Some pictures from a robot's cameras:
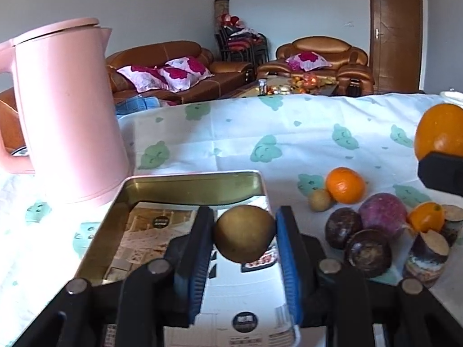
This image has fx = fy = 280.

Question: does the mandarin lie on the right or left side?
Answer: right

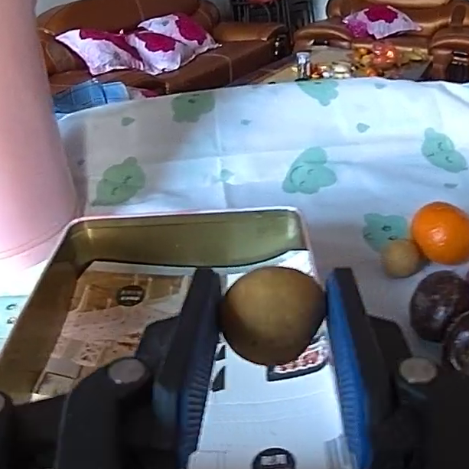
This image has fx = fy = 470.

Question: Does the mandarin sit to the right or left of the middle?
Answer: right

